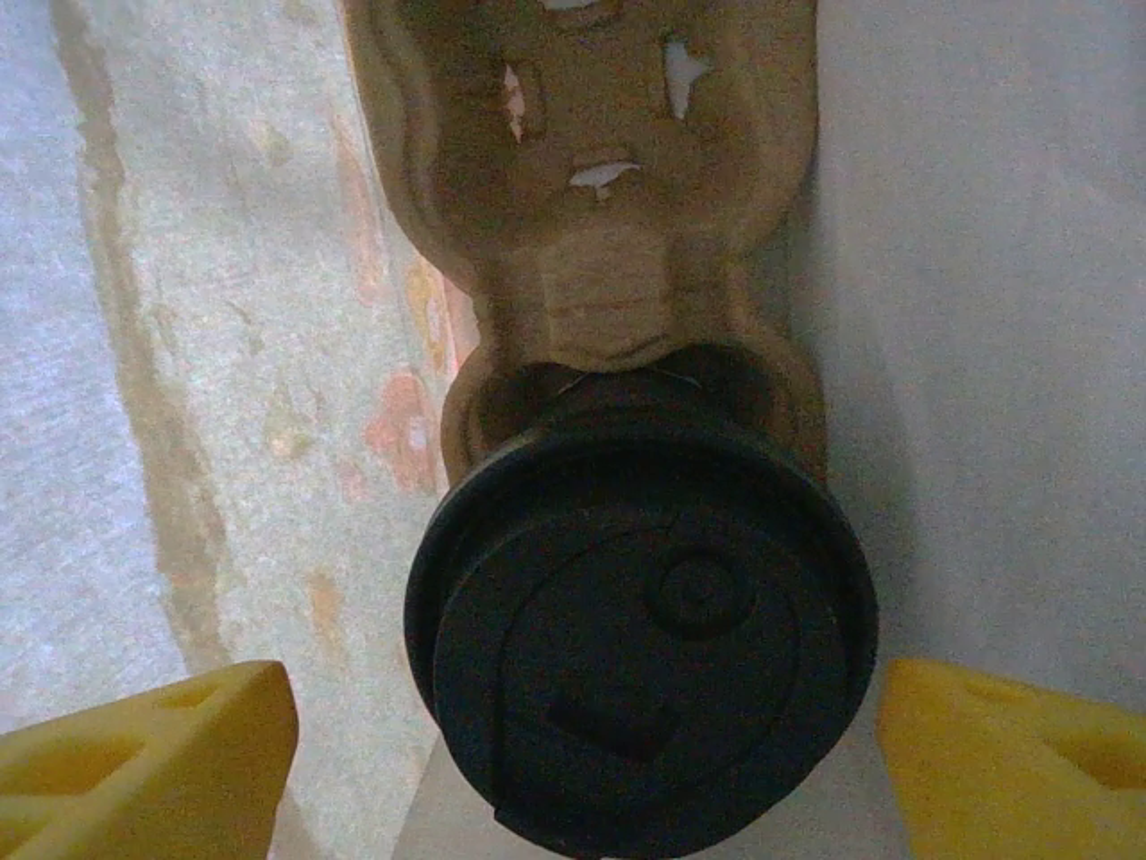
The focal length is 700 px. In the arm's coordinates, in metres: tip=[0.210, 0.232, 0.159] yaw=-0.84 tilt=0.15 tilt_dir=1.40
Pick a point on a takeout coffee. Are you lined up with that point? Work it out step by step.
Takeout coffee: pixel (645, 645)
Where the gripper would land: (598, 598)
Gap right in the picture: about 0.008 m
Gap up in the picture: about -0.009 m
Picture right, in the arm's axes = (cos(yaw), sin(yaw)) = (cos(-0.84), sin(-0.84)) = (0.667, -0.745)
Picture up, in the arm's axes = (-sin(yaw), cos(yaw)) = (0.745, 0.667)
Move = gap right * picture right + gap up * picture up = 0.008 * (0.667, -0.745) + (-0.009) * (0.745, 0.667) = (-0.001, -0.012) m
New position = tip + move = (0.210, 0.232) + (-0.001, -0.012) = (0.209, 0.220) m
Distance to move = sqrt((-0.001)^2 + (-0.012)^2) = 0.012 m
Lined up (within 0.02 m)? 0.012 < 0.02, so yes
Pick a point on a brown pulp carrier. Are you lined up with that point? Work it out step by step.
Brown pulp carrier: pixel (591, 215)
Where the gripper would land: (598, 598)
Gap right in the picture: about -0.008 m
Gap up in the picture: about 0.057 m
Picture right, in the arm's axes = (cos(yaw), sin(yaw)) = (cos(-0.84), sin(-0.84)) = (0.667, -0.745)
Picture up, in the arm's axes = (-sin(yaw), cos(yaw)) = (0.745, 0.667)
Move = gap right * picture right + gap up * picture up = -0.008 * (0.667, -0.745) + 0.057 * (0.745, 0.667) = (0.037, 0.044) m
New position = tip + move = (0.210, 0.232) + (0.037, 0.044) = (0.247, 0.276) m
Distance to move = sqrt(0.037^2 + 0.044^2) = 0.057 m
Lined up (within 0.02 m)? 0.057 >= 0.02, so no
